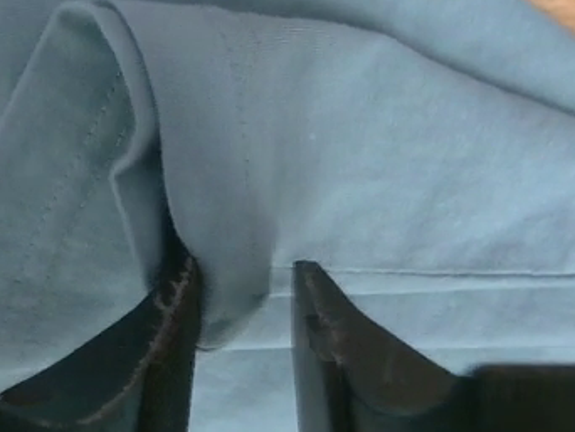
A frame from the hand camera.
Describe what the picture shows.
Two dark gripper fingers are at a fold in a blue-grey fabric item with visible stitched seams, with a bit of an orange-brown surface showing in the top right corner.
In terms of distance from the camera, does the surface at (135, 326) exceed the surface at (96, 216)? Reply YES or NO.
NO
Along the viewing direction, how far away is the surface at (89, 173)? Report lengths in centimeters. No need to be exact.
The z-distance from the camera to the surface at (89, 173) is 14 centimeters.
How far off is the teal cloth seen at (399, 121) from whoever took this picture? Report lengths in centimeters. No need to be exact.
The camera sees the teal cloth seen at (399, 121) at a depth of 16 centimeters.
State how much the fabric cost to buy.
Can't tell from the photo.
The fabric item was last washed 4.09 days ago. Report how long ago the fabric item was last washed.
It was last washed 4.09 days ago.
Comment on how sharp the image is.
The image is somewhat soft and blurry.
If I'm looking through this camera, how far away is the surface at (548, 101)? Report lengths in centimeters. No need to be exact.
In this image, the depth of the surface at (548, 101) is roughly 17 centimeters.
